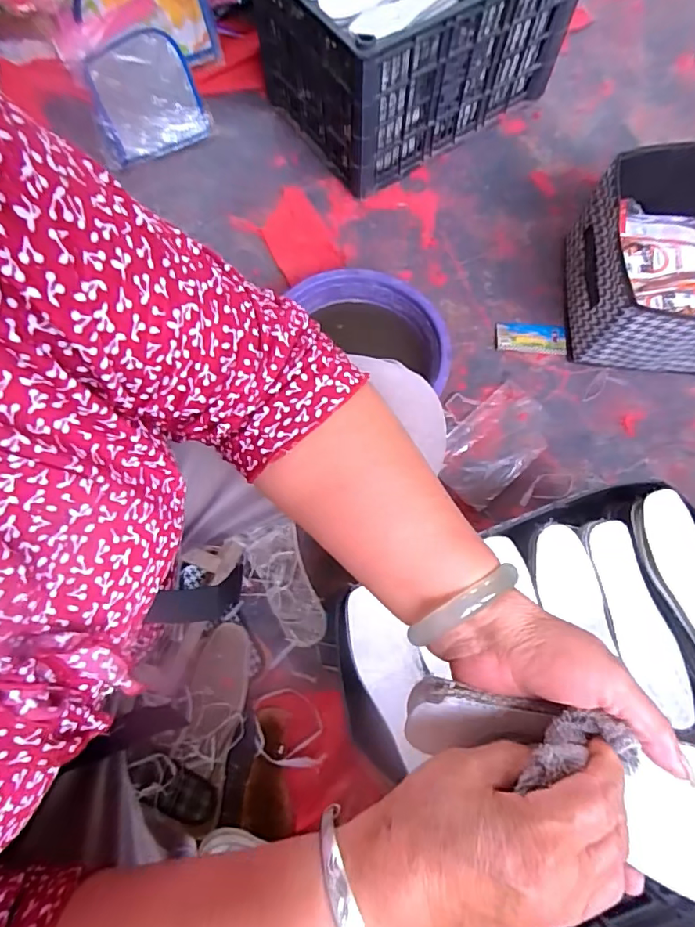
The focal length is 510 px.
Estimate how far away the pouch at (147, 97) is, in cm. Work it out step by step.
Edges: (121, 36), (168, 154)
True size ≈ 28.0 cm
Apparent size = sqrt((168 - 121)^2 + (154 - 36)^2) = 127 px
Depth = focal length * true size / apparent size = 510 * 28.0 / 127 = 112.4 cm
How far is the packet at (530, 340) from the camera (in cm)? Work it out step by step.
Edges: (495, 335), (565, 341)
True size ≈ 12.5 cm
Apparent size = sqrt((565 - 495)^2 + (341 - 335)^2) = 70 px
Depth = focal length * true size / apparent size = 510 * 12.5 / 70 = 91.1 cm
